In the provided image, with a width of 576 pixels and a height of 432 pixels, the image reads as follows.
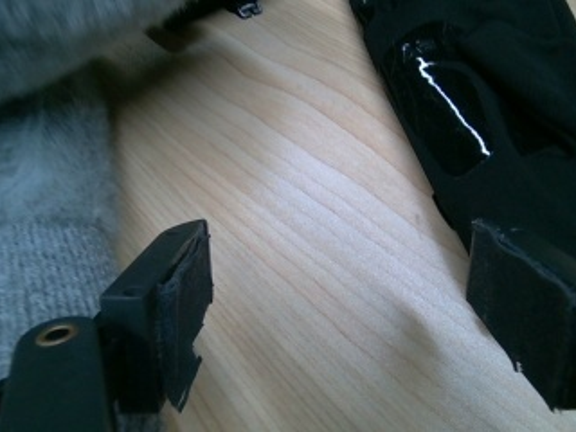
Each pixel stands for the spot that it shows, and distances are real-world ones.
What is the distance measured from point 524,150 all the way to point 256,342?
0.109 m

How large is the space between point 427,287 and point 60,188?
4.50 inches

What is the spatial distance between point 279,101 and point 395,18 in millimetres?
61

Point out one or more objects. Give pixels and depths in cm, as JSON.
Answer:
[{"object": "grey glove", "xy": [6, 224], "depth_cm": 10.2}, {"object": "black glove", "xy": [555, 135], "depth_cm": 13.5}]

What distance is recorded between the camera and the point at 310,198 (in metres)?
0.141

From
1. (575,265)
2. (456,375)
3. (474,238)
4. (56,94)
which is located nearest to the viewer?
(575,265)

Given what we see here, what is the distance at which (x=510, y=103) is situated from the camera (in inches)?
5.56

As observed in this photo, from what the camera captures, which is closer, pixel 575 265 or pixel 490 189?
pixel 575 265

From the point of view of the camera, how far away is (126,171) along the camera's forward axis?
5.84 inches

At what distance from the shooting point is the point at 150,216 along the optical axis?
139 mm

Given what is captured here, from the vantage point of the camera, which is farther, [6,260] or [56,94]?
[56,94]

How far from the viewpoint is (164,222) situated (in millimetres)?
138

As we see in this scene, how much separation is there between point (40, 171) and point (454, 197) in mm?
127

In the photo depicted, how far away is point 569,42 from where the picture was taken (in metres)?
0.158

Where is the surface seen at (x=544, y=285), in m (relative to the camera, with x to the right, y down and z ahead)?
(0.044, 0.012, 0.065)

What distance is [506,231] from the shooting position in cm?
8.1

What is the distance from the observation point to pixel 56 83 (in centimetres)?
13.6

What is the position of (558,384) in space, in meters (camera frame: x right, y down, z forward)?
(0.045, 0.028, 0.063)
